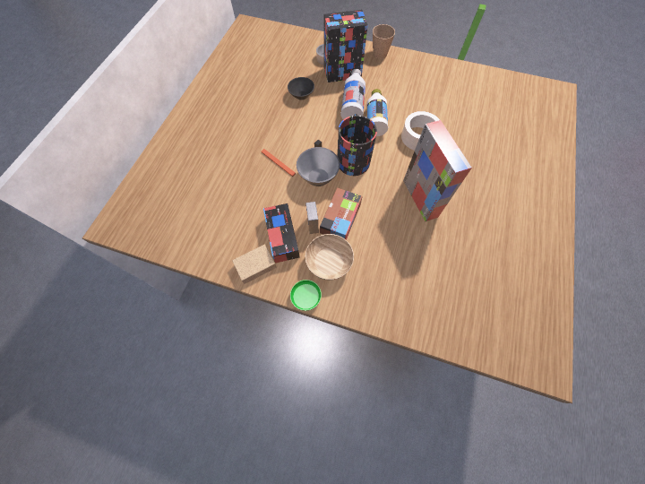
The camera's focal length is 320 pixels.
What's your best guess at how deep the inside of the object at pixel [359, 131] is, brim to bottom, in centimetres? 11.7 centimetres
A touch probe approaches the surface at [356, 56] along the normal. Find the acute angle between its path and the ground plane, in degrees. 0°
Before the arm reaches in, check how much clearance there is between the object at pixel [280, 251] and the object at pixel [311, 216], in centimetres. 3.7 centimetres
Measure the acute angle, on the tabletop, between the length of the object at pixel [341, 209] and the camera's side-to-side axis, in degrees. 68°
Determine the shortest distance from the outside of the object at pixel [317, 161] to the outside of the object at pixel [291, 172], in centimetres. 2.7 centimetres
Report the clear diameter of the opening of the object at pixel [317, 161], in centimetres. 10.5 centimetres
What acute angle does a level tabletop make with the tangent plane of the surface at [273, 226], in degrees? 0°
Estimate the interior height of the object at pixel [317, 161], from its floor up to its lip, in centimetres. 5.4 centimetres
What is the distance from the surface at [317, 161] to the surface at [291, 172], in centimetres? 7.7 centimetres
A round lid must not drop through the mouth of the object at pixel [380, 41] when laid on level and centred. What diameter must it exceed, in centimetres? 6.8 centimetres
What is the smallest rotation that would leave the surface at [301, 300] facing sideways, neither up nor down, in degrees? 89°
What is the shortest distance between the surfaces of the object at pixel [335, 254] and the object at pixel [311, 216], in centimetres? 2.6 centimetres
